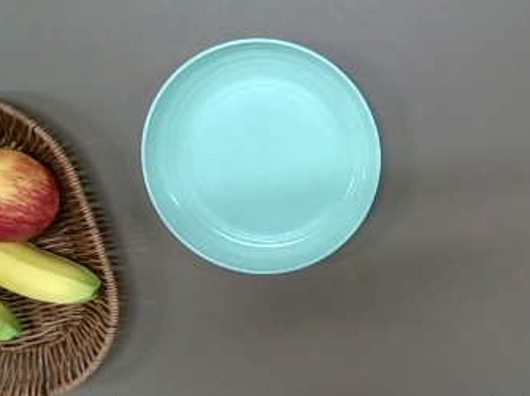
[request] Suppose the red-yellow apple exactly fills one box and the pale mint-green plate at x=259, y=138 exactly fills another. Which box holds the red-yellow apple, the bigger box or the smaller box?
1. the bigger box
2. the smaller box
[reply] 2
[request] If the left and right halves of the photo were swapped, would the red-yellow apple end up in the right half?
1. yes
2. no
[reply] 1
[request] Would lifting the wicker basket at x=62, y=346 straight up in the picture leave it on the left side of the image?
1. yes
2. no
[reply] 1
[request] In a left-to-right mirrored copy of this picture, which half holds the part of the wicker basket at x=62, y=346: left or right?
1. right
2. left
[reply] 1
